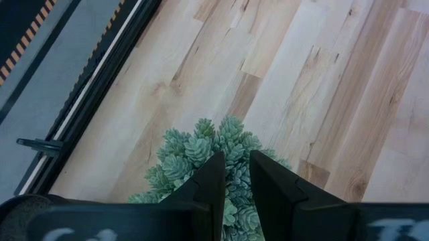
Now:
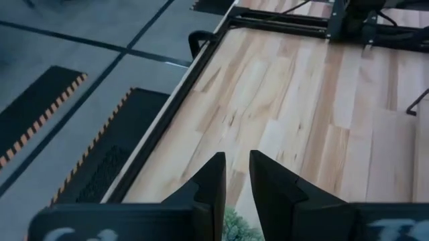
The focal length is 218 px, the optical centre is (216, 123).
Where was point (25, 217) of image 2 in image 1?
[38, 127]
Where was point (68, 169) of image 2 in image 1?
[71, 83]
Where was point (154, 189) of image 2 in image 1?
[137, 95]
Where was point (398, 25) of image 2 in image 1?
out of view
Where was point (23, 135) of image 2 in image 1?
[18, 45]
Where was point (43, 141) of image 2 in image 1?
[41, 52]
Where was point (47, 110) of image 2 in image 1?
[38, 15]
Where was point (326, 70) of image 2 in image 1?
out of view
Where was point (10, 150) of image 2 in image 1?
[9, 60]
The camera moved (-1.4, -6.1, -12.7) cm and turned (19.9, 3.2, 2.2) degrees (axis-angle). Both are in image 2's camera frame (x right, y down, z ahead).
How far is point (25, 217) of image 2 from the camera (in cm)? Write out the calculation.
Match in image 1: (38, 127)
Lens distortion: small
Corrected for the turn = (38, 127) rotated by (-19.9, -3.2, -2.2) degrees = (3, 217)
Disparity in x = 3 − 25 = -22 px
Pixels from centre = 3 − 216 = -213 px
Depth = (focal length × move right − pixels from centre × move ahead) ÷ disparity = (218 × (-1.4) − (-213) × (-12.7)) ÷ (-22) = (-305.2 − 2705.1) ÷ (-22) = -3010.3 ÷ (-22) = 136.8 cm
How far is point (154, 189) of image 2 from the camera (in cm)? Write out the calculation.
Match in image 1: (137, 95)
Lens distortion: small
Corrected for the turn = (137, 95) rotated by (-19.9, -3.2, -2.2) degrees = (122, 175)
Disparity in x = 122 − 154 = -32 px
Pixels from centre = 122 − 216 = -94 px
Depth = (focal length × move right − pixels from centre × move ahead) ÷ disparity = (218 × (-1.4) − (-94) × (-12.7)) ÷ (-32) = (-305.2 − 1193.8) ÷ (-32) = -1499 ÷ (-32) = 46.8 cm
